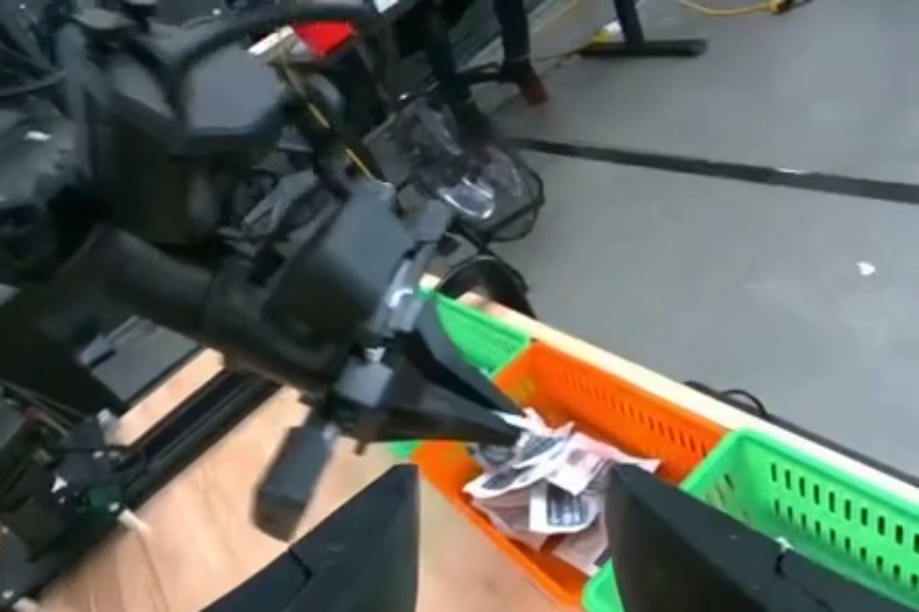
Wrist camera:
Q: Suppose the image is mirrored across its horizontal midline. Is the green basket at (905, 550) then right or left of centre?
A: right
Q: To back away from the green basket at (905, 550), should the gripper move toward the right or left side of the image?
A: left
